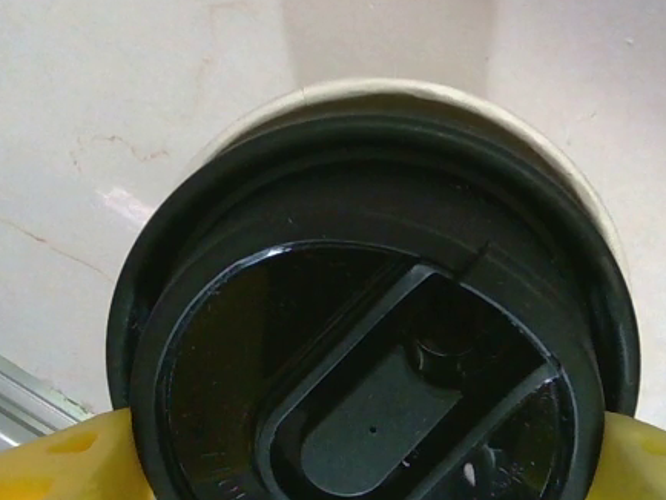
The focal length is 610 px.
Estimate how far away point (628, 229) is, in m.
0.207
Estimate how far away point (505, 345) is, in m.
0.086
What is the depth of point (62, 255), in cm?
22.8
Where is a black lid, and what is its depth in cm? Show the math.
Pixel: (373, 319)
Edge pixels: (138, 241), (590, 479)
Size in pixels = sqrt((590 - 138)^2 + (479 - 241)^2) = 511 px
True size: about 7.8 cm
Depth = focal length * true size / size in pixels = 610 * 7.8 / 511 = 9.3 cm
